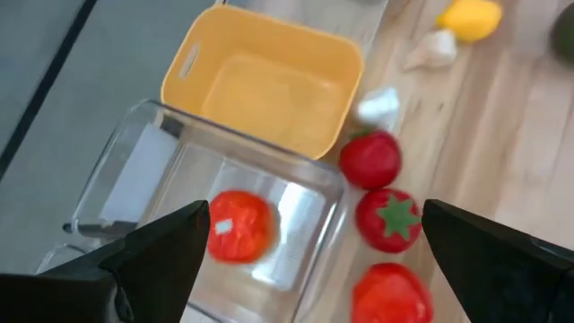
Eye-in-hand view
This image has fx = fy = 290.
Would a sideways shift to the camera's right take the gripper away from or toward the lemon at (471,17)?
toward

If the gripper swept sideways toward the lemon, which of its sides, right or left, would the gripper reach last, as seen from the camera?
right

